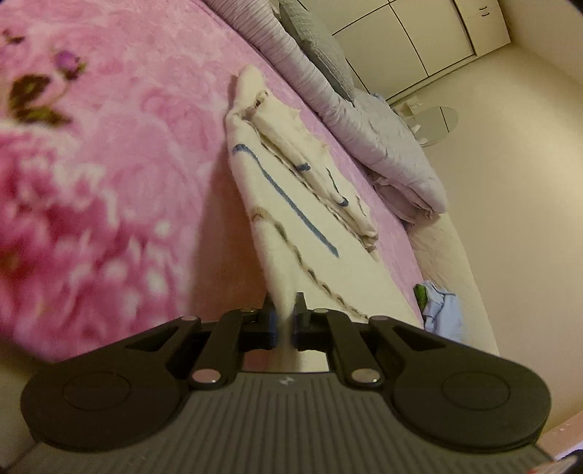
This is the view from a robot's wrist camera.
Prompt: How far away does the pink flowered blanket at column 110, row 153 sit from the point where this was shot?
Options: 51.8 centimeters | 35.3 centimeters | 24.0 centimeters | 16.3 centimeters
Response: 16.3 centimeters

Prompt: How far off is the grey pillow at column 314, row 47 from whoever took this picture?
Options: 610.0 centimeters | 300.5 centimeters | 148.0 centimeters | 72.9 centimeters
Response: 72.9 centimeters

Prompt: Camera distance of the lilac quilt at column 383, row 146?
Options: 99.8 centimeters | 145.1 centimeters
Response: 99.8 centimeters

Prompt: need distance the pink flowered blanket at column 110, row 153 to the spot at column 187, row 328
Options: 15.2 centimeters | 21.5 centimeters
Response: 15.2 centimeters

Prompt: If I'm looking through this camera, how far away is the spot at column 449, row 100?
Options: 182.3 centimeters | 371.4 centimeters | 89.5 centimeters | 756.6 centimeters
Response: 182.3 centimeters

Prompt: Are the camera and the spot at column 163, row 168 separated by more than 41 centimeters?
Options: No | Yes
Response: No

